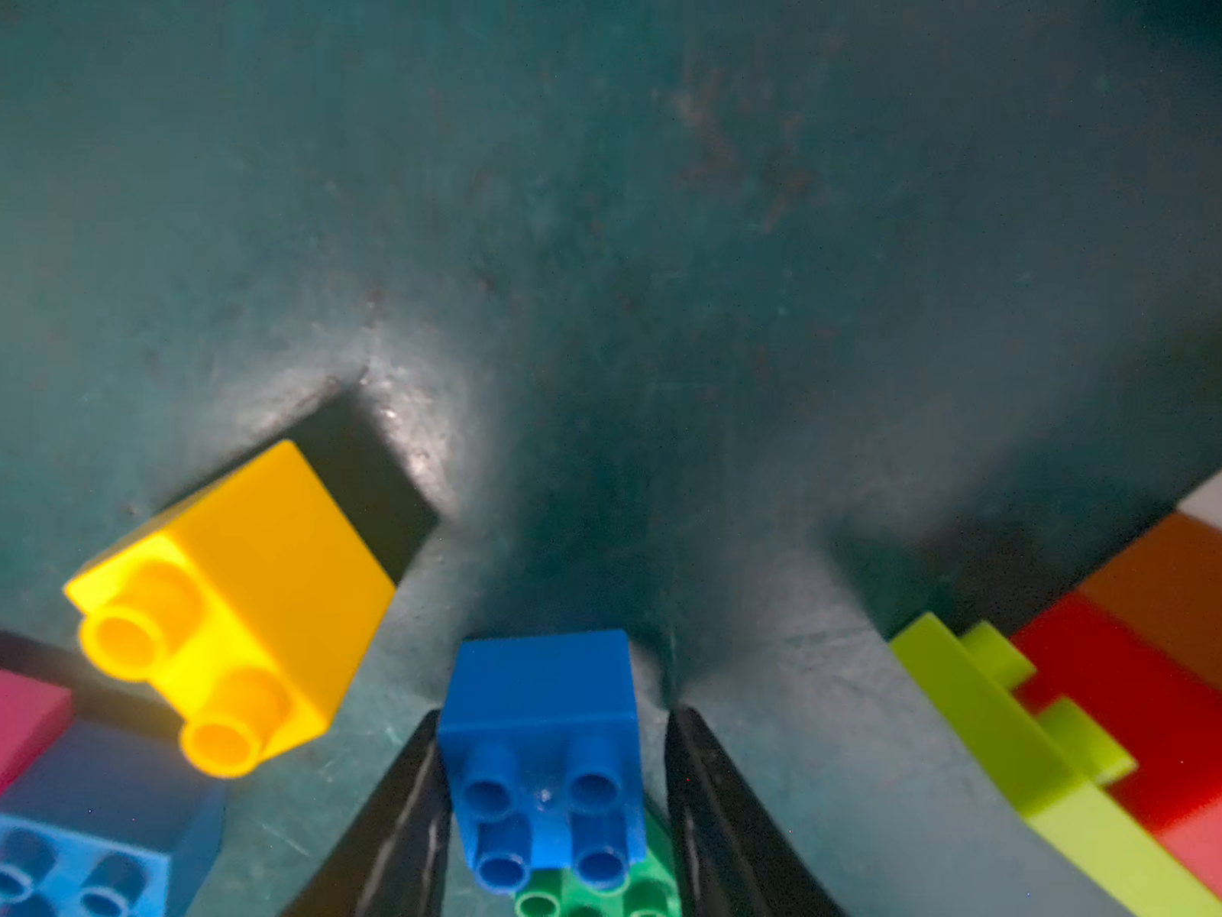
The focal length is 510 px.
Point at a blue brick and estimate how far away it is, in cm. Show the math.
Location: (538, 720)
Endpoints: (447, 771), (639, 757)
Size in pixels = sqrt((639 - 447)**2 + (771 - 757)**2) = 193 px
Real size ~ 3.0 cm
Distance = focal length * real size / size in pixels = 510 * 3.0 / 193 = 7.9 cm
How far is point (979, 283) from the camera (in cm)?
7.7
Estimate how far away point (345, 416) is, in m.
0.086
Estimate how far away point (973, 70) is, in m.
0.069
